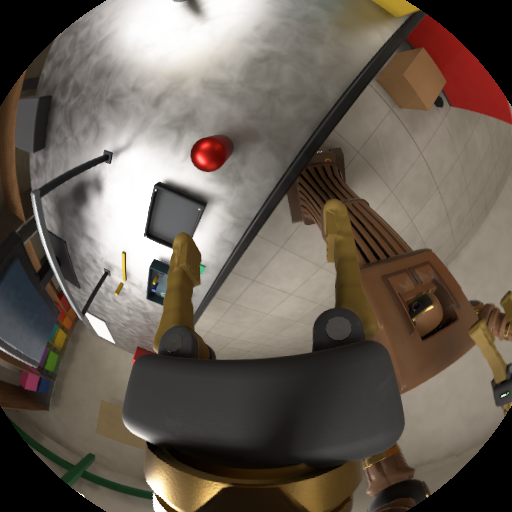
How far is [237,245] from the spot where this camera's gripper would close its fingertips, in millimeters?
323

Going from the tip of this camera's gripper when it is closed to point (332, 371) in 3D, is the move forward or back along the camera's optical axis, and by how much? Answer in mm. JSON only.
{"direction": "back", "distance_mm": 101}

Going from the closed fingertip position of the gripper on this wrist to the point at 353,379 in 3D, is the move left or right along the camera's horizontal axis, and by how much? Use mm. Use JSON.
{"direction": "right", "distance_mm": 22}

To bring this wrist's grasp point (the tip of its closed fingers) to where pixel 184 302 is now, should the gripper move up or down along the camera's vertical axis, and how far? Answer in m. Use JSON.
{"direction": "down", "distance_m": 0.046}

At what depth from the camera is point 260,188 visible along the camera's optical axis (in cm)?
36.4

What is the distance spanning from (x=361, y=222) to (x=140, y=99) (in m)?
0.782

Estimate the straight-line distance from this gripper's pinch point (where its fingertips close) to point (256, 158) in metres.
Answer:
0.255

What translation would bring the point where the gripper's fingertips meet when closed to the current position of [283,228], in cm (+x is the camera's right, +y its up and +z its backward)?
(24.3, 22.4, -142.5)

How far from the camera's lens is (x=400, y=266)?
0.382 m

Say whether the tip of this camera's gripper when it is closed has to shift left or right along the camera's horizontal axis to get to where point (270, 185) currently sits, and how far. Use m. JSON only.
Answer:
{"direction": "right", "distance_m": 0.030}

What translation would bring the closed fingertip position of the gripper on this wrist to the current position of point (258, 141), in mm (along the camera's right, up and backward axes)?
(4, 202, -163)

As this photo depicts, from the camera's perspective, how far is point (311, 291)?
2.159 meters

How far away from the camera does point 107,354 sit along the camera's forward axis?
7.806 ft

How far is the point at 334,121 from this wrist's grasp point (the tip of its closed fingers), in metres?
0.305

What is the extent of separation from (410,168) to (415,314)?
1659 mm

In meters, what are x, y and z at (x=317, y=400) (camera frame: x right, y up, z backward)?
(0.014, -0.032, -0.029)

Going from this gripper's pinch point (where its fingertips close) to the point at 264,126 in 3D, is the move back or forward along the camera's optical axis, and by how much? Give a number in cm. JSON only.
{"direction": "forward", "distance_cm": 14.3}

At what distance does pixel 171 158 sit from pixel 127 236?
282 mm

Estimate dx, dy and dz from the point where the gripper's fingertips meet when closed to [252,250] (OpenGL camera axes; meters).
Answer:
(-0.034, 0.033, -1.587)

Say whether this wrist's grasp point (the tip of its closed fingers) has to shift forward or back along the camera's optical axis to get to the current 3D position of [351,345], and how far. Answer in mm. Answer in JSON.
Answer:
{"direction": "back", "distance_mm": 95}
